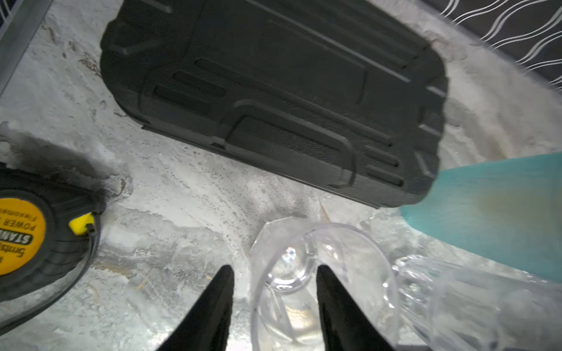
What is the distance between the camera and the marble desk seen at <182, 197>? The depth is 17.0 centimetres.
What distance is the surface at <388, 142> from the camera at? 14.5 centimetres.
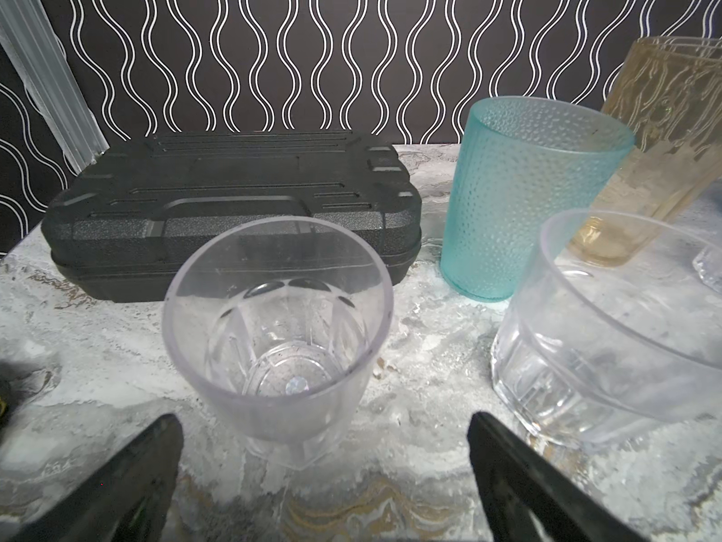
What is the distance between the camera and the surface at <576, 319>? The depth is 13.2 centimetres.
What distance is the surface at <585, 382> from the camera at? 14.2 centimetres.
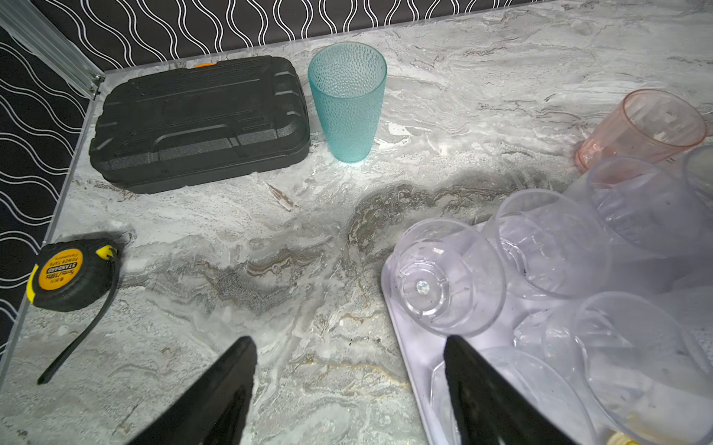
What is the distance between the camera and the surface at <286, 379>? The depth is 24.1 centimetres.
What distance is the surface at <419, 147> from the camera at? 34.6 centimetres.
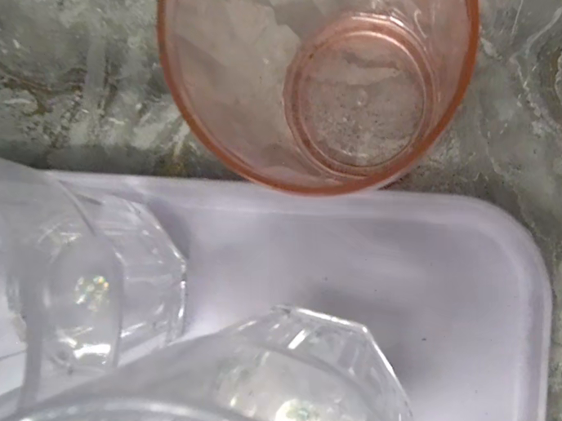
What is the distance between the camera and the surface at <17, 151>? The depth is 24.2 centimetres.
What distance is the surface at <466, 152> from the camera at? 19.4 centimetres.
